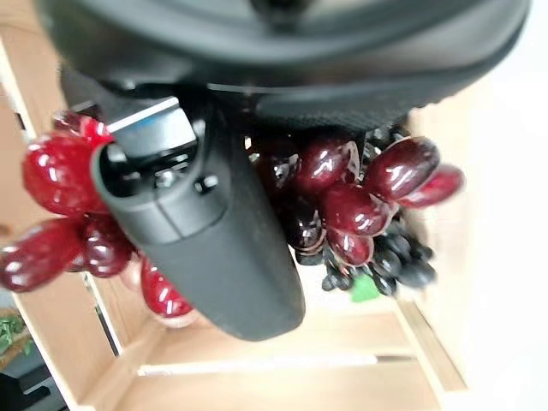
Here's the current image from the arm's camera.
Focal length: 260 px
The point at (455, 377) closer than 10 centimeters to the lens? No.
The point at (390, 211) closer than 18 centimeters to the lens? Yes.
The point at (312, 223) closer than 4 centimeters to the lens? No.
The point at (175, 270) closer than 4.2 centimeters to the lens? No.
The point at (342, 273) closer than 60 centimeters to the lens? Yes.
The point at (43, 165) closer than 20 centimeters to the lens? Yes.
